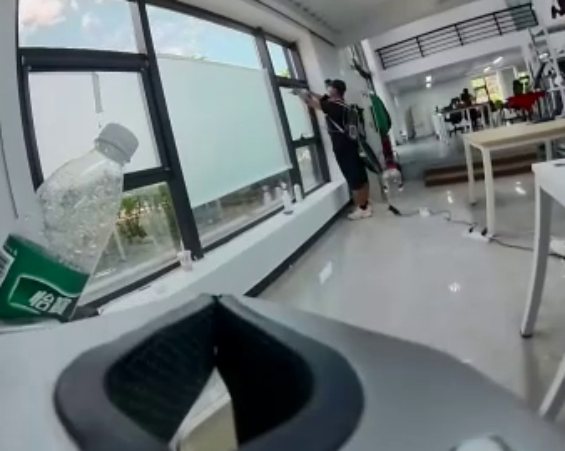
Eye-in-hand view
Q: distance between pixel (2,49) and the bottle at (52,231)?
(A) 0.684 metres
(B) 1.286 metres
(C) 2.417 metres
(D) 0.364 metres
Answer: (B)
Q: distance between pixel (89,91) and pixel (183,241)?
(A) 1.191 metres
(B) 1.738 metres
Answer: (A)
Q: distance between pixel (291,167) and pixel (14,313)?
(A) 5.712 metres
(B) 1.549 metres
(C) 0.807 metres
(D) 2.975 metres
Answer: (D)
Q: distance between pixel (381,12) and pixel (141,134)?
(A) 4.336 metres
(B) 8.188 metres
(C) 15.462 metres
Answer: (A)
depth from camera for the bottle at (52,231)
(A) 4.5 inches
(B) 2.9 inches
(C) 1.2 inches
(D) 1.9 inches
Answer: (A)
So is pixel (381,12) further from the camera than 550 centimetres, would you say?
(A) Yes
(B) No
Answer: (B)
